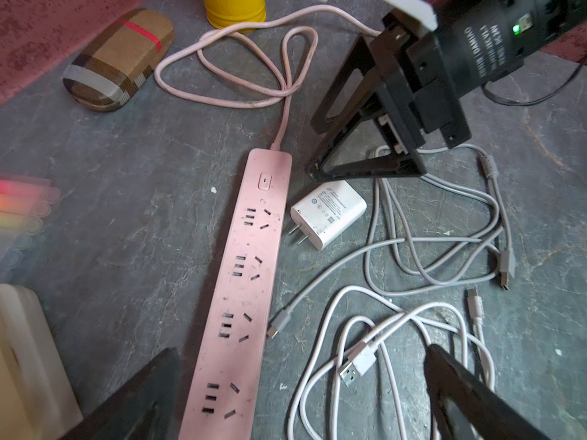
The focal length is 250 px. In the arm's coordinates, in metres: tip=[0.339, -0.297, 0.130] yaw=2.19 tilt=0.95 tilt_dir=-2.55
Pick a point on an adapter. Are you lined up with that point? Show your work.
Adapter: pixel (329, 209)
Spot straight below the gripper: (297, 357)
Error right in the image ≈ 0.030 m
Error up in the image ≈ 0.114 m
Image right, in the arm's axes = (cos(yaw), sin(yaw)) = (cos(2.19), sin(2.19)) = (-0.580, 0.814)
Image up, in the arm's axes = (-sin(yaw), cos(yaw)) = (-0.814, -0.580)
Move = error right × image right + error up × image up = 0.030 × (-0.580, 0.814) + 0.114 × (-0.814, -0.580) = (-0.110, -0.042) m
Target = tip + move = (0.339, -0.297) + (-0.110, -0.042) = (0.229, -0.339) m
Length of the move = √((-0.110)² + (-0.042)²) = 0.118 m
Lined up (within 0.02 m)? 0.118 ≥ 0.02, so no
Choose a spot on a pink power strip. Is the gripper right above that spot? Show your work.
Pink power strip: pixel (219, 413)
Spot straight below the gripper: (297, 357)
Error right in the image ≈ -0.051 m
Error up in the image ≈ -0.031 m
Image right, in the arm's axes = (cos(yaw), sin(yaw)) = (cos(2.19), sin(2.19)) = (-0.580, 0.814)
Image up, in the arm's axes = (-sin(yaw), cos(yaw)) = (-0.814, -0.580)
Move = error right × image right + error up × image up = -0.051 × (-0.580, 0.814) + (-0.031) × (-0.814, -0.580) = (0.055, -0.024) m
Target = tip + move = (0.339, -0.297) + (0.055, -0.024) = (0.394, -0.321) m
Length of the move = √(0.055² + (-0.024)²) = 0.060 m
Lined up (within 0.02 m)? 0.060 ≥ 0.02, so no
